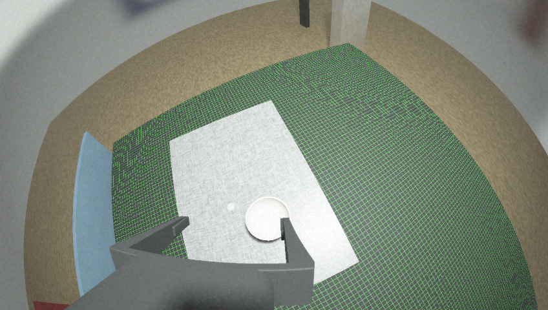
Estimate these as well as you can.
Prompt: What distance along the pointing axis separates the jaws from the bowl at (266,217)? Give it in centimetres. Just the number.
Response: 26.3

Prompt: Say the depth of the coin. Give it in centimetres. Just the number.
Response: 44.8

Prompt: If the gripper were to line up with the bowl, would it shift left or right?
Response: right

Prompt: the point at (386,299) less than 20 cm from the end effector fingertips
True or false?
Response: false

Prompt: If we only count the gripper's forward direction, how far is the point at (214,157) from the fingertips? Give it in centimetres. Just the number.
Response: 36.6

